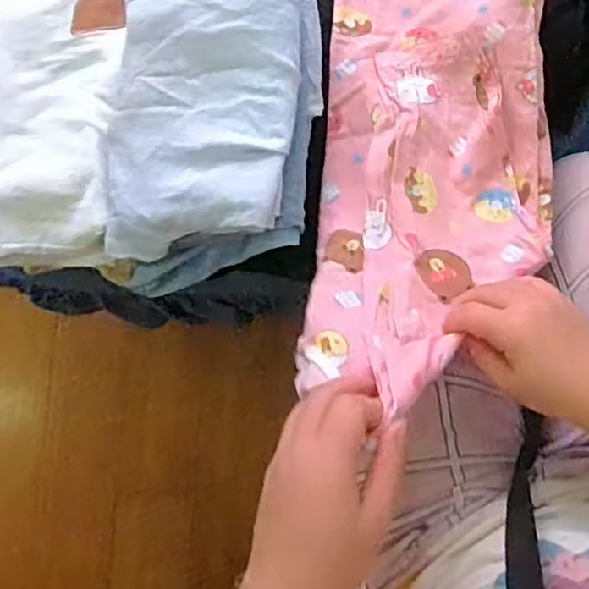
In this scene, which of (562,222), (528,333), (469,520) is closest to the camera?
(528,333)

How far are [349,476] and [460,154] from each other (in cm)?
30.8

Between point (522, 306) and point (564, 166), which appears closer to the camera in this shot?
point (522, 306)

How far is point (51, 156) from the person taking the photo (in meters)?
0.631

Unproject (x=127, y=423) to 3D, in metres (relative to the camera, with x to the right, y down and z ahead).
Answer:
(-0.265, 0.198, 1.265)

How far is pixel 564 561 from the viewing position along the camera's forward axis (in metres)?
0.454

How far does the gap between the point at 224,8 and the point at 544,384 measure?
399 millimetres

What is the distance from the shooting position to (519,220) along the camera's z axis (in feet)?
1.870

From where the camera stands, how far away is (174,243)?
58.6 cm

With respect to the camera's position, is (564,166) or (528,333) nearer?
(528,333)

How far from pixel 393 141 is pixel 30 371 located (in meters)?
0.910

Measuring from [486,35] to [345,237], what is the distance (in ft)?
0.734

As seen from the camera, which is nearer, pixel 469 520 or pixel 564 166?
pixel 469 520

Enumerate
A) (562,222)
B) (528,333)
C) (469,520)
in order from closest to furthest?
(528,333)
(469,520)
(562,222)

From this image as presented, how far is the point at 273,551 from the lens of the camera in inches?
16.96

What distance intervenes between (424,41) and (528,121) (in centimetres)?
13.2

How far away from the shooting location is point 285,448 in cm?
44.1

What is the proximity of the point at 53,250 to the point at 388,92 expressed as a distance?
0.331 metres

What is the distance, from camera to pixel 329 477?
420 millimetres

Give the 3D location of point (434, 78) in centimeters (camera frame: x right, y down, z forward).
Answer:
(13.3, -20.7, 60.0)

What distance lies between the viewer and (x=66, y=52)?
25.05 inches

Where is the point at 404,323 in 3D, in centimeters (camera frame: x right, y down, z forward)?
(8.8, 1.9, 52.6)

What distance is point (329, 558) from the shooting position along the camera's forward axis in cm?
42.1
